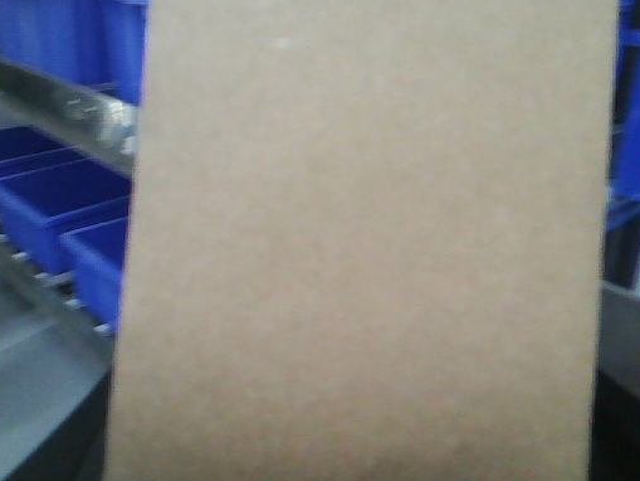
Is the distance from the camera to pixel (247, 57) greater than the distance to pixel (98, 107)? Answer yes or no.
no

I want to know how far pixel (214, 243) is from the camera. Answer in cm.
about 8.1 centimeters

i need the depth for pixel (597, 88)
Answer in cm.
about 8.0 centimeters

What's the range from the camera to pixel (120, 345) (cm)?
about 8.4 centimeters

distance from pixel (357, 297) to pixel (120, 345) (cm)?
about 3.2 centimeters

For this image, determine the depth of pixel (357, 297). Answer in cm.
about 8.0 centimeters

